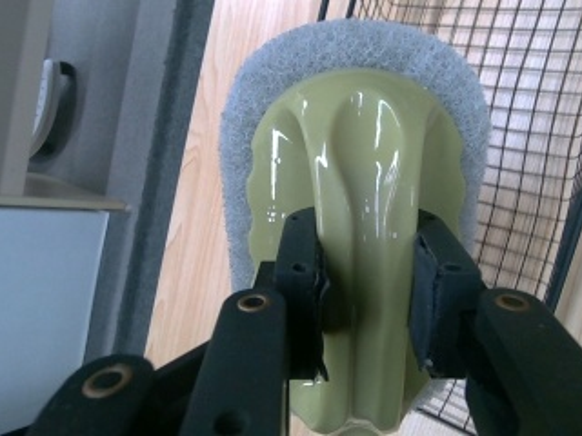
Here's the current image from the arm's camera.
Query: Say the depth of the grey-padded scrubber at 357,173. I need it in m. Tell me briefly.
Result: 0.09 metres.
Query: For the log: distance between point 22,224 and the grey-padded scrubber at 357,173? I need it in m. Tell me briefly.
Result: Around 1.30 metres.
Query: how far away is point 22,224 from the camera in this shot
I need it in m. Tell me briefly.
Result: Roughly 1.14 metres.
